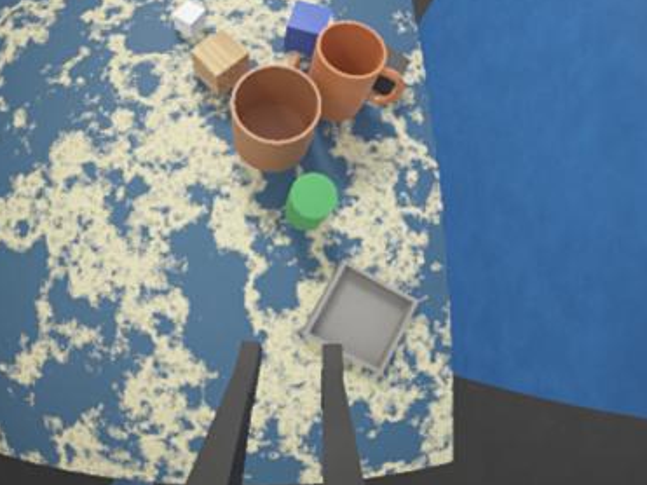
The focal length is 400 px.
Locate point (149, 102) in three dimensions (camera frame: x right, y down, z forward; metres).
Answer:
(-0.217, -0.168, 0.446)

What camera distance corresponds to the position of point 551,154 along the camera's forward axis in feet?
2.161

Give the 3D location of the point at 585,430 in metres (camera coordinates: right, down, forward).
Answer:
(1.058, 0.818, 1.318)

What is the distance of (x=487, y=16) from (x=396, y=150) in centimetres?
60.8

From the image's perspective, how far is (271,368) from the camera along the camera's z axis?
1.406ft

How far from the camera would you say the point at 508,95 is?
2.547ft

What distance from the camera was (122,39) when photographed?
1.479 ft

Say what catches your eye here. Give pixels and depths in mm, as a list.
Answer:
- cube (306, 27): 445 mm
- block (220, 61): 417 mm
- mug (274, 116): 468 mm
- cylinder (311, 201): 394 mm
- tray (360, 316): 451 mm

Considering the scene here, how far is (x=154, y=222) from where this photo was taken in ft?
1.406

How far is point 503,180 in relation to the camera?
0.827 m

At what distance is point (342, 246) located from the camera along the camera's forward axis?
46.3cm

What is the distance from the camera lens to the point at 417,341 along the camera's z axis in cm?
46.1

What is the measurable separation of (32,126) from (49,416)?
0.358m

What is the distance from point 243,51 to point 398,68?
0.635ft
